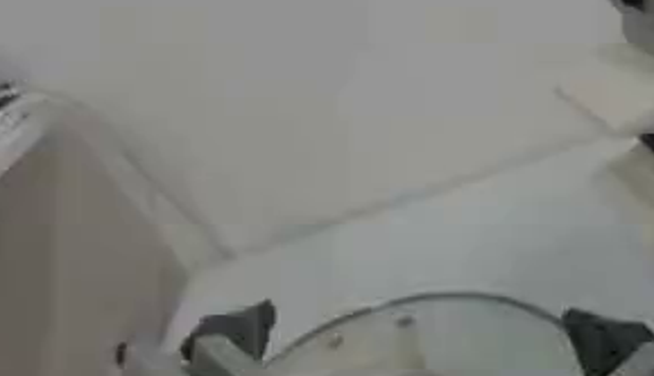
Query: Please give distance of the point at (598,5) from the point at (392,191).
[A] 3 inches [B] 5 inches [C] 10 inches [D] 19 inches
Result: [C]
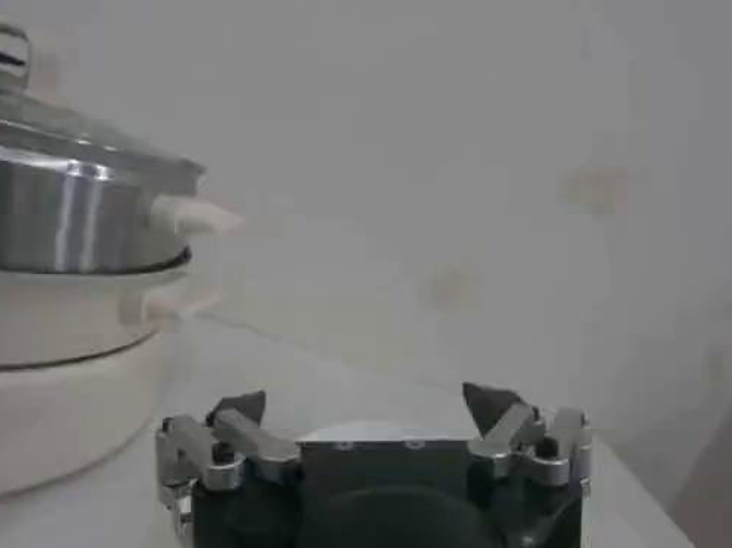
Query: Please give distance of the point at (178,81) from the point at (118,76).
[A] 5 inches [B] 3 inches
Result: [B]
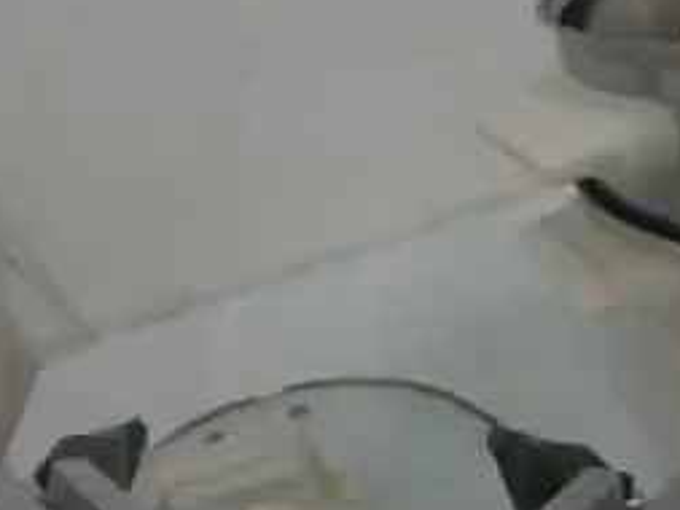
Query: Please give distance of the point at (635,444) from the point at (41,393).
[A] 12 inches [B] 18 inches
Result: [B]
